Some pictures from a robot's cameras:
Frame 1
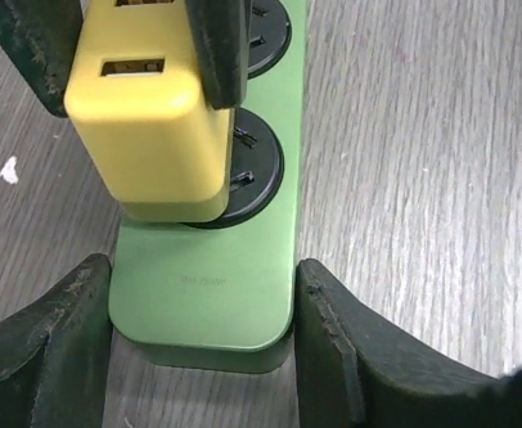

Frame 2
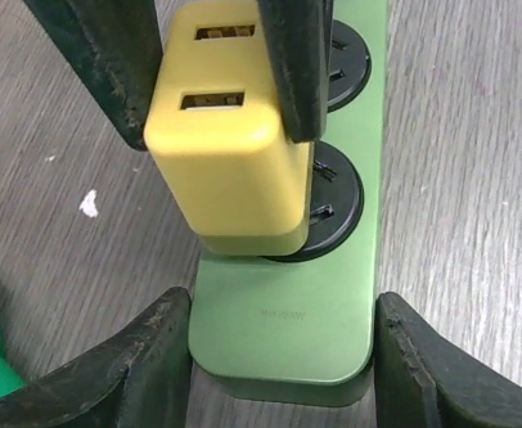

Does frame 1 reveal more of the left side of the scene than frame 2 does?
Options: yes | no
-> no
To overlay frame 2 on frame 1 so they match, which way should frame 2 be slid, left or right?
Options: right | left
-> left
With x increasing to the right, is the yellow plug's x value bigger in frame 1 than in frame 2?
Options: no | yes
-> no
